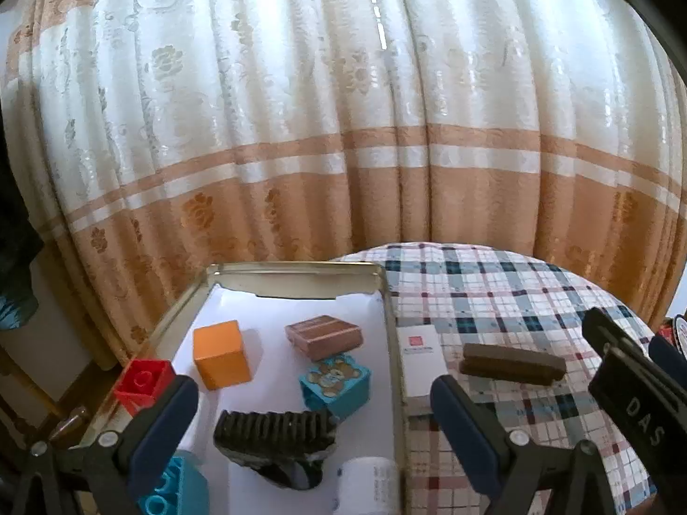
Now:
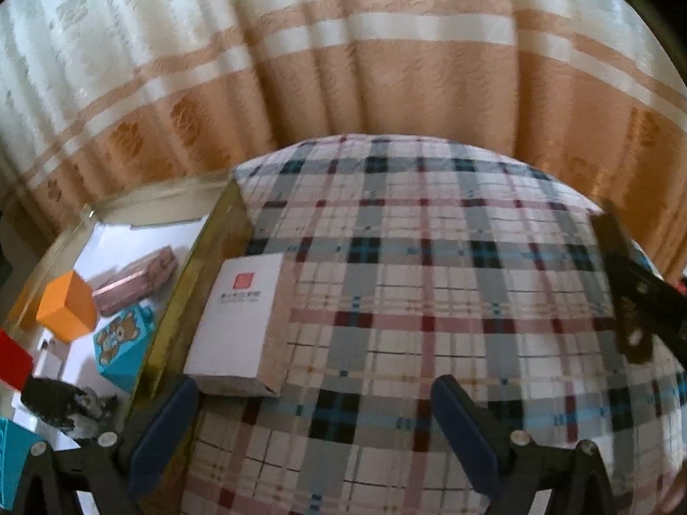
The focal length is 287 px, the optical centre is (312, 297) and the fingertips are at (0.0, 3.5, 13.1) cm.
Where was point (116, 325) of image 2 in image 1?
[328, 368]
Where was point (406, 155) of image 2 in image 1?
[470, 260]
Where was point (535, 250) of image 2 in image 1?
[559, 318]
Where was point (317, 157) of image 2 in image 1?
[408, 259]
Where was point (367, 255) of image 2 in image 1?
[469, 328]
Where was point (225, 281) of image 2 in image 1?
[402, 341]
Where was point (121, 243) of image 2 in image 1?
[252, 308]
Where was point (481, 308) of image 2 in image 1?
[538, 352]
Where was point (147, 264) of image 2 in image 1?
[347, 326]
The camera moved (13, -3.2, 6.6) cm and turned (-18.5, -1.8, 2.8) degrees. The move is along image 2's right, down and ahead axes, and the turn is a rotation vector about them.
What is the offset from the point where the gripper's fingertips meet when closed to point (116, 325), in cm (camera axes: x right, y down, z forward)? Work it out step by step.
Same point in image 1: (328, 368)
Lens distortion: too large to triangulate
Depth ≈ 13.6 cm
Right of the camera ≈ -11.2 cm
Down from the camera ≈ 1.6 cm
Offset = (right, down, depth) − fingertips = (-11.2, 1.6, 13.6) − (0.0, 3.5, 13.1) = (-11.2, -1.9, 0.5) cm
Is that point where the fingertips would close? no
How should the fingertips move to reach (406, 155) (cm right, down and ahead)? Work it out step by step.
Same point in image 1: (470, 260)
Lens distortion: too large to triangulate
Depth ≈ 24.0 cm
Right of the camera ≈ 9.0 cm
Down from the camera ≈ -13.6 cm
Offset = (right, down, depth) − fingertips = (9.0, -13.6, 24.0) − (0.0, 3.5, 13.1) = (9.0, -17.1, 10.9) cm
Is that point where the fingertips would close? no
